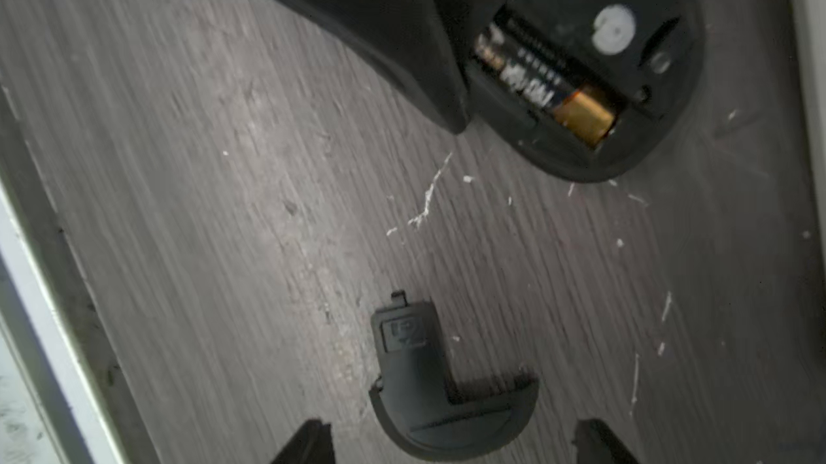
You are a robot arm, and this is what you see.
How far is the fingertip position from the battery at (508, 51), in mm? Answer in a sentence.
From the fingertips, the distance to the battery at (508, 51) comes to 86 mm.
